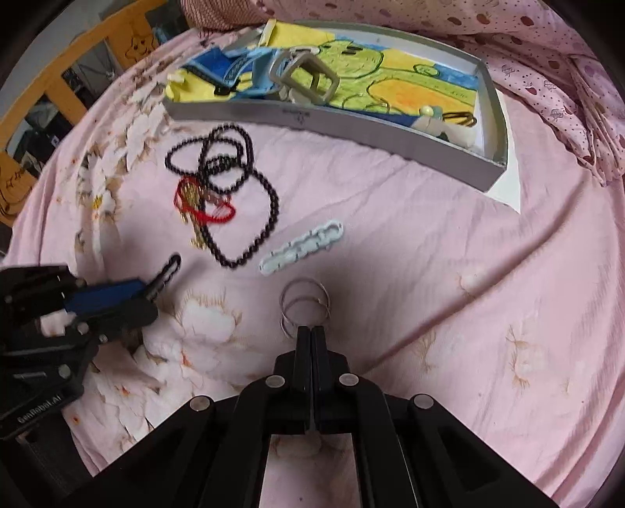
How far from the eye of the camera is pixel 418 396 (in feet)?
0.209

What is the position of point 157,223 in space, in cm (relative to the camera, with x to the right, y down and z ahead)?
(-12.5, -4.0, 16.9)

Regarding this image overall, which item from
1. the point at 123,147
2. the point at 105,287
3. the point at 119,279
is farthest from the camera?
the point at 123,147

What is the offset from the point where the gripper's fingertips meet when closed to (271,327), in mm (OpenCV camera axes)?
(-22, -4, 7)

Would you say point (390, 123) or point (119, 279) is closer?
point (390, 123)

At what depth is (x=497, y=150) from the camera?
126 millimetres

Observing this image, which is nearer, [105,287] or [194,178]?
[105,287]

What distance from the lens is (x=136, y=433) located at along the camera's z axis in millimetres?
116

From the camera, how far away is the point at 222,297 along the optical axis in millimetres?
145

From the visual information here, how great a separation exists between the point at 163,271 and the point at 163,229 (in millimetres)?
67

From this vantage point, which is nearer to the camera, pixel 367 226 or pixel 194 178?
pixel 367 226

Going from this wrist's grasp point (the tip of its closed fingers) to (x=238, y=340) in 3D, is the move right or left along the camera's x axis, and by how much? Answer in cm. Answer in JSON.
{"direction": "left", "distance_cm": 4.3}

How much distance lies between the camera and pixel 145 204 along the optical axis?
6.89 inches

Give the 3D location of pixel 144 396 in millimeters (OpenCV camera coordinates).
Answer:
(-114, 87, 122)

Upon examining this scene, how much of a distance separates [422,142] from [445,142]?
1.6 cm

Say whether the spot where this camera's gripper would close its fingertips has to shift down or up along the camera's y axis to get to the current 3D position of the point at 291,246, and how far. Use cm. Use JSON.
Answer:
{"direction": "up", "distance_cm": 5.2}

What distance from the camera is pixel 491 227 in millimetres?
136

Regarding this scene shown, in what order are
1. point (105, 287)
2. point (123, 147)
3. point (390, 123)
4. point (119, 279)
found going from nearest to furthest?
point (105, 287) < point (390, 123) < point (119, 279) < point (123, 147)

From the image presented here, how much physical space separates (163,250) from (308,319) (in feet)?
0.404

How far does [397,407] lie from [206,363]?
10.7 centimetres

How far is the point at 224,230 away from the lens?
160mm

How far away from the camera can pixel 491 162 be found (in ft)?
0.380

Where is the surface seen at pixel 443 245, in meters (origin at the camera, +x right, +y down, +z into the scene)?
(0.087, -0.017, 0.137)

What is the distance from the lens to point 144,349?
130 millimetres

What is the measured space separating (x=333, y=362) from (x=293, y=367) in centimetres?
1.7

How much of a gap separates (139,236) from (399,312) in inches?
8.11

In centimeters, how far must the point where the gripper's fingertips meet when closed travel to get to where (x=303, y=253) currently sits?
5.1
